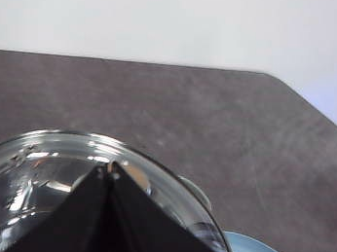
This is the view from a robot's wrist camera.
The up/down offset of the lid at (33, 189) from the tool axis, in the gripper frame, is 155 millimeters down.
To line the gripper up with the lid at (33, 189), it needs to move 67 millimeters to the left.
